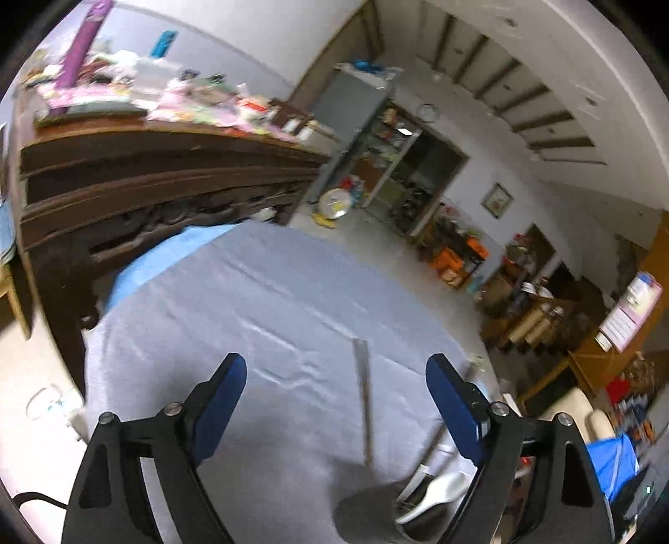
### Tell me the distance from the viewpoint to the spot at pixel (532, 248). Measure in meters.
roughly 4.057 meters

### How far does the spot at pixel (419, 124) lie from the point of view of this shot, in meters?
roughly 3.672 meters

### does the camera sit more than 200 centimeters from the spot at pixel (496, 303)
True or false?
true

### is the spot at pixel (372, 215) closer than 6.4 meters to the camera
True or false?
true

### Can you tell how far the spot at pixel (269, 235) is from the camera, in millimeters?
roughly 600 millimeters

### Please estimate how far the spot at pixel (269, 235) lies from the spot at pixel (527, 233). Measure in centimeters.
roughly 535.0 centimeters

